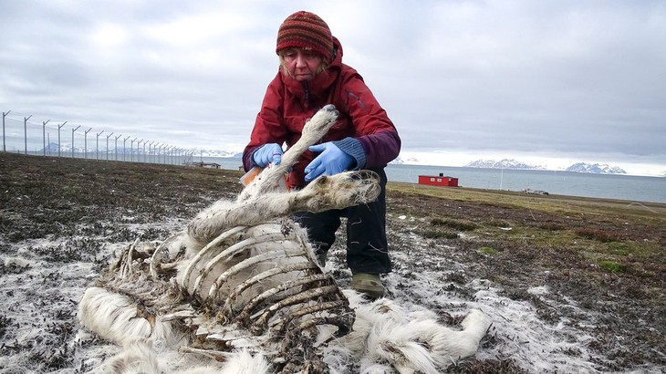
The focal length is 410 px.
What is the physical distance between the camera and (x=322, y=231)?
14.5ft

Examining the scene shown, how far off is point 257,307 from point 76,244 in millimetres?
4112

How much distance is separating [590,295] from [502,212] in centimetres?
1434

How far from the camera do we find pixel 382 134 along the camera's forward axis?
3486 millimetres

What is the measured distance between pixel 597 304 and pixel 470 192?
126ft

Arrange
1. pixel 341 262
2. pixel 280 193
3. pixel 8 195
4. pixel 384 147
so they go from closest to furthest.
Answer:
pixel 280 193 → pixel 384 147 → pixel 341 262 → pixel 8 195

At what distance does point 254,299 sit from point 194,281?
741 mm

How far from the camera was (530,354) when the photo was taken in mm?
3090

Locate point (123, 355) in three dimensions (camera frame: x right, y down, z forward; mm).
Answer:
(-1128, 907, 2219)

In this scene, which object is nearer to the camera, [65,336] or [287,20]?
[65,336]

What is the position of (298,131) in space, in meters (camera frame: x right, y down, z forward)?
(-0.35, -0.56, 4.17)

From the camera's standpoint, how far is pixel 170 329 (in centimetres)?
261

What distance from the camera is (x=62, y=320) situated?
10.1 ft

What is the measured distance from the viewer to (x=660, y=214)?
30406mm

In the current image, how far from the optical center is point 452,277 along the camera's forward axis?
5.26 metres

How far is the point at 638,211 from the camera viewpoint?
119ft

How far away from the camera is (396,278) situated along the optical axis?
4.96m

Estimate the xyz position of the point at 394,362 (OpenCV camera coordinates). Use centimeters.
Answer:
(38, 107, 251)

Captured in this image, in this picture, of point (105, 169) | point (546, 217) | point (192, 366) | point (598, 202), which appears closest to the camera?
point (192, 366)

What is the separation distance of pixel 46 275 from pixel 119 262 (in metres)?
1.10

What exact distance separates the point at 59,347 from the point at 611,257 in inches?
356

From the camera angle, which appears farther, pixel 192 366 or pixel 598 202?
pixel 598 202

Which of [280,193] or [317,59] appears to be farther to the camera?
[317,59]
